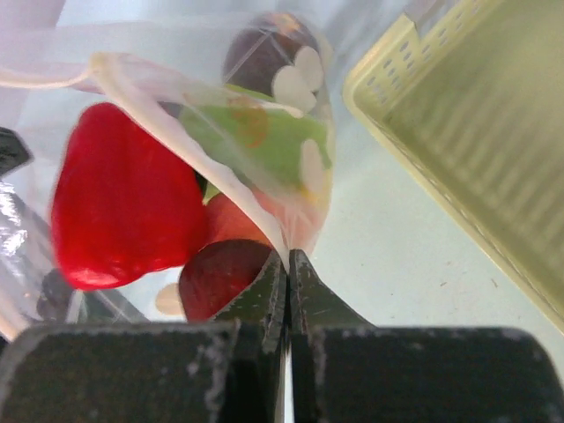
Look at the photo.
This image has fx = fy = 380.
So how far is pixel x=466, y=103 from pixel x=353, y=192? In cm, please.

Roughly 11.3 centimeters

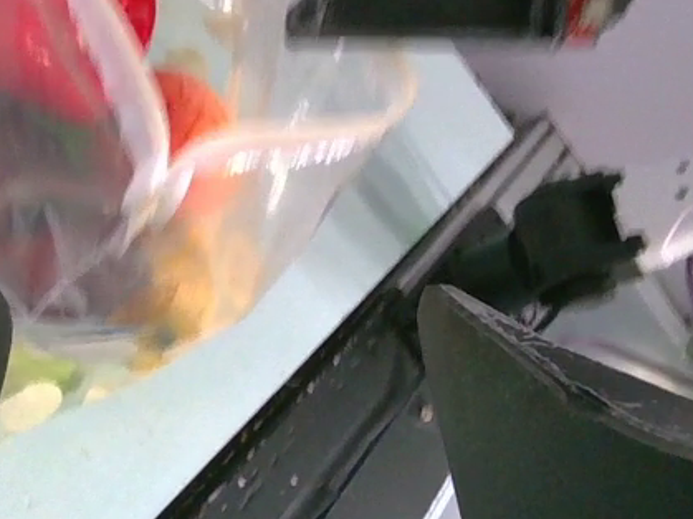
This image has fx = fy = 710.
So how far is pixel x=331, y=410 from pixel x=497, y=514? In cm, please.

Roughly 37.0 centimeters

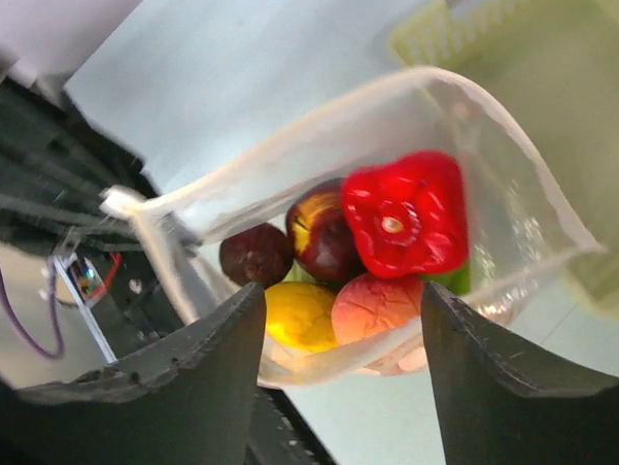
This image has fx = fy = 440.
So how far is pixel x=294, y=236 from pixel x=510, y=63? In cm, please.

Roughly 28.8 centimeters

